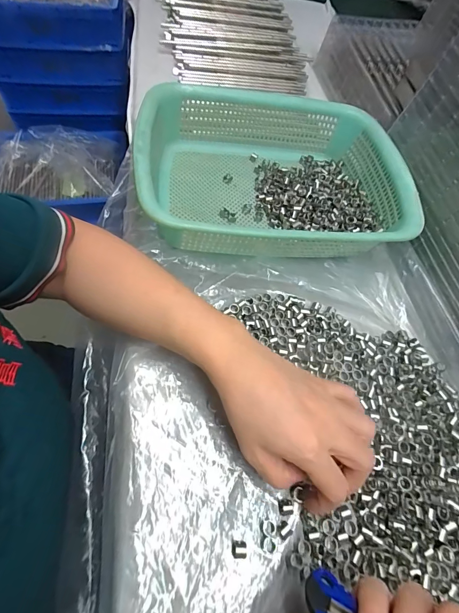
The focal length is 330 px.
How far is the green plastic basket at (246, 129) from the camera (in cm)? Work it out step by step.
Edge pixels: (132, 167), (418, 193)
True size ≈ 33.5 cm
Size in pixels = √((418 - 132)² + (193 - 167)²) = 287 px
Distance = focal length · true size / size in pixels = 330 · 33.5 / 287 = 38.5 cm
